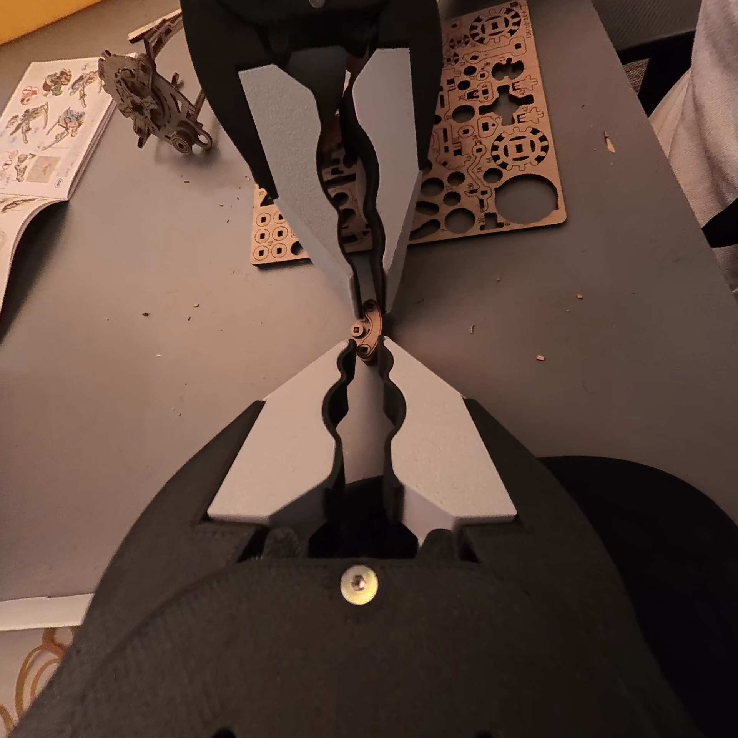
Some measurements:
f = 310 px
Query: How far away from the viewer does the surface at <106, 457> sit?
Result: 7.5 inches.
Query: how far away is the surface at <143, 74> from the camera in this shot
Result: 7.6 inches.
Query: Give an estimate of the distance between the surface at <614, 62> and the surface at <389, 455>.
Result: 10.3 inches.
